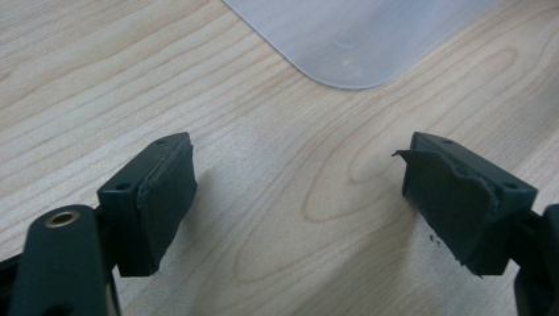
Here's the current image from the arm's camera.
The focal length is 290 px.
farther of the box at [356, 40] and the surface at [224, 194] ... The box at [356, 40]
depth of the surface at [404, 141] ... 11.2 cm
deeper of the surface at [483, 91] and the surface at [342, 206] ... The surface at [483, 91]
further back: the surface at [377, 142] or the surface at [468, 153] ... The surface at [377, 142]
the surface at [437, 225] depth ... 8.2 cm
